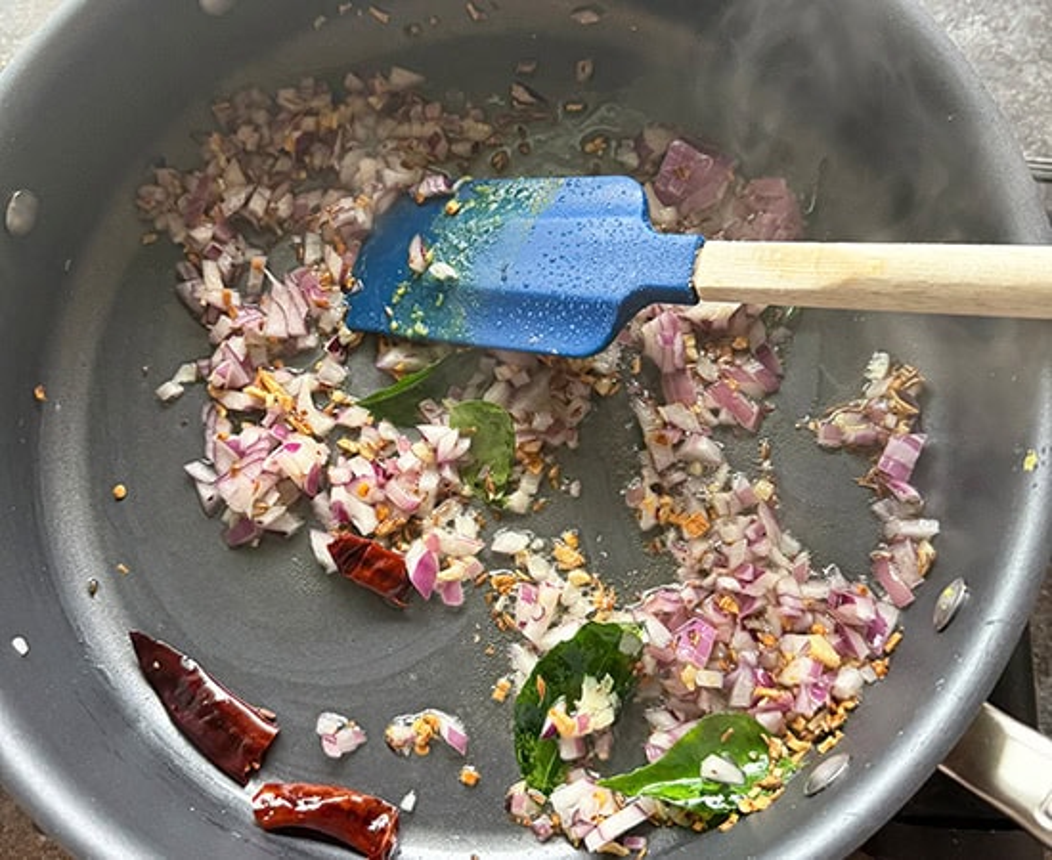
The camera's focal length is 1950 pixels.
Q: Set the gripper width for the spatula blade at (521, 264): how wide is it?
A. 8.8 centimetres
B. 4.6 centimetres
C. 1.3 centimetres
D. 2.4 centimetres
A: B
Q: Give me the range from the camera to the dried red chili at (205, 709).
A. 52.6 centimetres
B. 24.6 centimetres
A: A
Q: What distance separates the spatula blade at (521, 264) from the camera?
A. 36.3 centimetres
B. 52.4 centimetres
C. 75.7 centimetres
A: B
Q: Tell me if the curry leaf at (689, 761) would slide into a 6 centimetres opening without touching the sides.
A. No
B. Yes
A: B
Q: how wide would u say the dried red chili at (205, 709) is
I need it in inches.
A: 0.7 inches.
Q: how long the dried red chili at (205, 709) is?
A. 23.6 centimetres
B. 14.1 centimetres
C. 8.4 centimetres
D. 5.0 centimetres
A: D
